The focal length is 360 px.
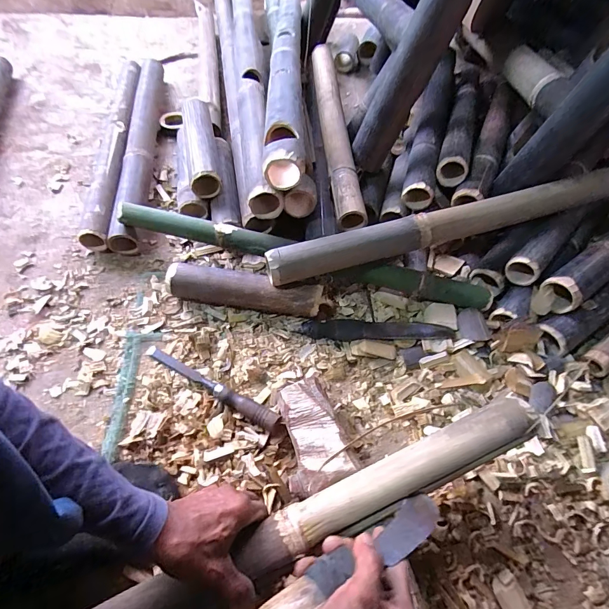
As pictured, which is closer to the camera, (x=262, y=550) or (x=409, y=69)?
(x=262, y=550)

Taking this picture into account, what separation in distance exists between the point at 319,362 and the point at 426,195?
0.377 metres

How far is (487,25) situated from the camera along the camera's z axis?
0.686 meters

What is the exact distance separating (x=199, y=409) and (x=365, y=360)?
273 millimetres

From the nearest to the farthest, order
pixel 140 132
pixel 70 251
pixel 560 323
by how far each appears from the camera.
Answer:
pixel 560 323 < pixel 70 251 < pixel 140 132

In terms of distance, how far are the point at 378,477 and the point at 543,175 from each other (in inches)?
23.68

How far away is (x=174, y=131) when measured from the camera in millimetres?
848

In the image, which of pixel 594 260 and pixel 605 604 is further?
pixel 594 260

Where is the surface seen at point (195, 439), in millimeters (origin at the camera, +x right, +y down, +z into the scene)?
(-156, 194, 515)

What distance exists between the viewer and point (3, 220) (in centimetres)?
70.0

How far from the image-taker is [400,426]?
0.547 m

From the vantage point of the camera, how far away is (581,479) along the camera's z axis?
51.4 centimetres

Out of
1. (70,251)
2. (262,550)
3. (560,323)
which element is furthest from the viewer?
(70,251)

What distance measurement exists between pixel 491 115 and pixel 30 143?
3.540 feet

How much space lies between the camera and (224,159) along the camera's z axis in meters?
0.764

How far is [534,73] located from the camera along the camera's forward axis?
64.5cm

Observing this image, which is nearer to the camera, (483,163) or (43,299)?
(43,299)

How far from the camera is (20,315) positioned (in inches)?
23.58

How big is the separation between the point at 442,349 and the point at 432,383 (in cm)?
6.0

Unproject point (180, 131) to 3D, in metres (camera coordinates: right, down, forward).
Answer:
(-0.287, -0.401, 0.833)

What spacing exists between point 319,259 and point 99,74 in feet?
3.008

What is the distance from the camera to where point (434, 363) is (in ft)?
1.933

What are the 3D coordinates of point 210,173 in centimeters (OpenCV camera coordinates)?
(-17.1, -23.9, 65.3)
